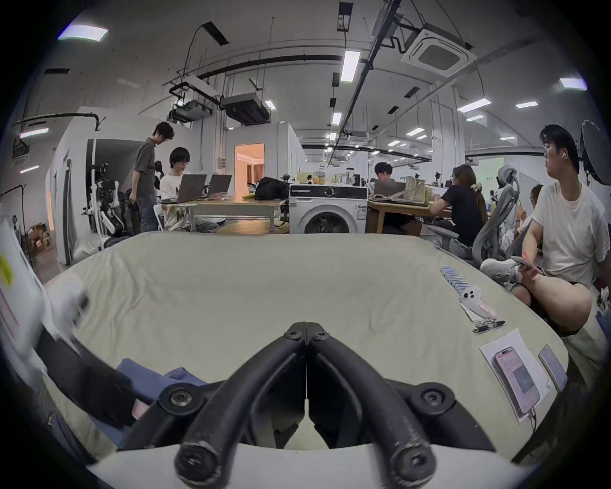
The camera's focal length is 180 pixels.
### In this picture, how far from the camera is the point at 408,254? A rough figure will do.
29 in

### In this picture, how far from the camera is the point at 210,122? A rough figure will do.
181 in

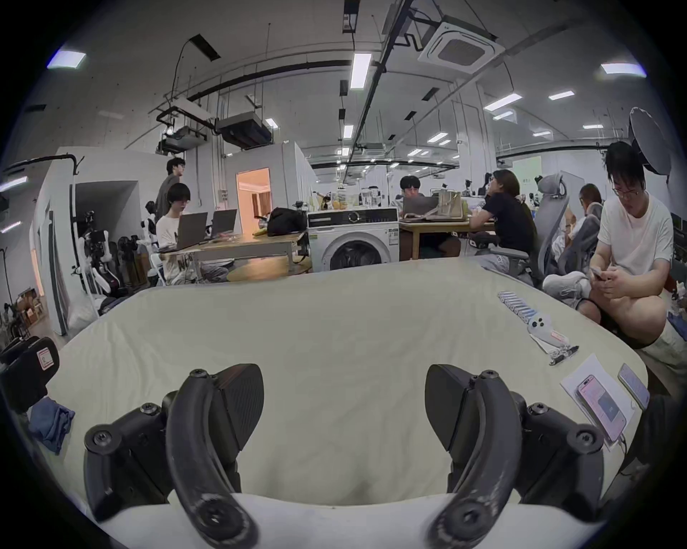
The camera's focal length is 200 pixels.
### In this picture, how far from the camera is the point at 186,244? A rough figure will do.
43 in

### In this picture, how far from the camera is the point at 183,232? A rough figure will do.
41 in

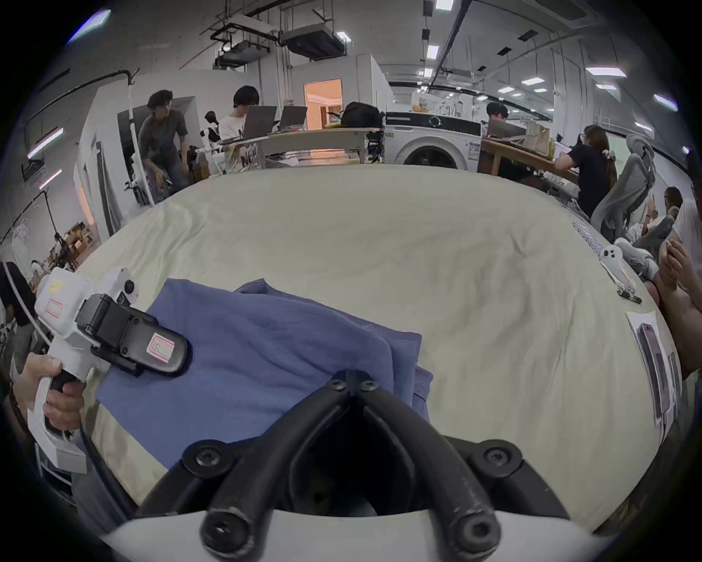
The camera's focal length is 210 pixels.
### In this picture, how far from the camera is the point at 524,342? A rough figure will do.
6 in

### In this picture, how far from the camera is the point at 311,138? A rough figure will do.
39 in

